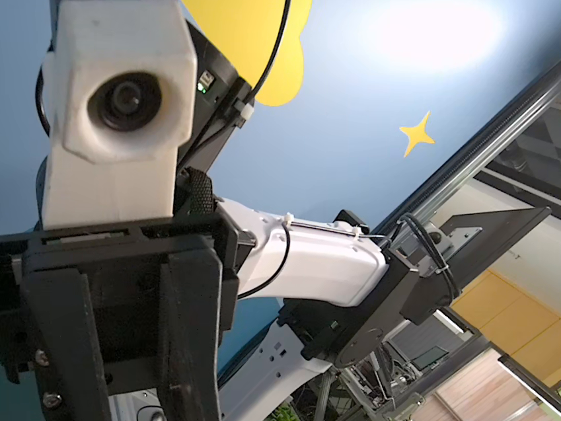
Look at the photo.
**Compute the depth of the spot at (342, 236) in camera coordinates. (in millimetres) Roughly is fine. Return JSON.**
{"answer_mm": 436}

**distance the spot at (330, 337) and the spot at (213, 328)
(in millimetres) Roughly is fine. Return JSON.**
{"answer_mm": 355}

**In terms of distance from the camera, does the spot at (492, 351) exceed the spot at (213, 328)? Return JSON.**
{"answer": true}

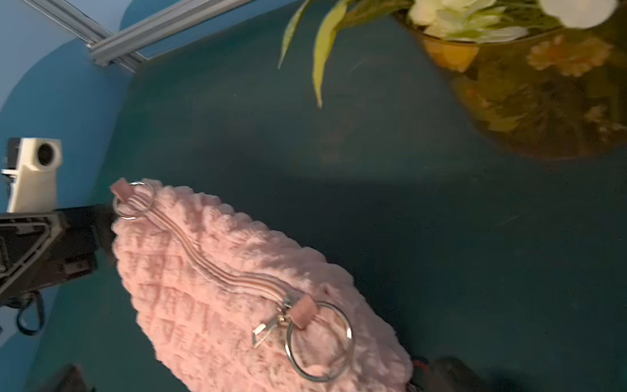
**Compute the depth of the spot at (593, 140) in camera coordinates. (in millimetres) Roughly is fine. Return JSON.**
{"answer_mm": 310}

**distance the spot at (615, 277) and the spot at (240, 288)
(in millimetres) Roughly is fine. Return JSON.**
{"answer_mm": 250}

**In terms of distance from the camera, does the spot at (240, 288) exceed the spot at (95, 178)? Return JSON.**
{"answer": false}

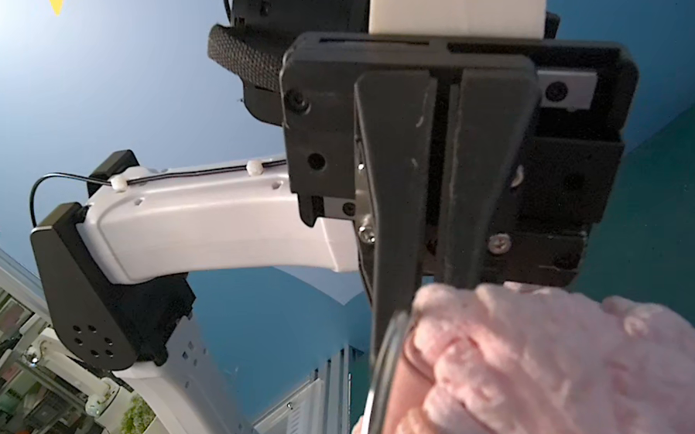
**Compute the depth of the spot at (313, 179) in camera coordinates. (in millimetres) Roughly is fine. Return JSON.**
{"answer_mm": 188}

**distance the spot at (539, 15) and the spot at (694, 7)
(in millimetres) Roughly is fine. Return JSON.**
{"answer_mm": 606}

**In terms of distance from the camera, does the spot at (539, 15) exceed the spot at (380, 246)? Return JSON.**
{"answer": true}

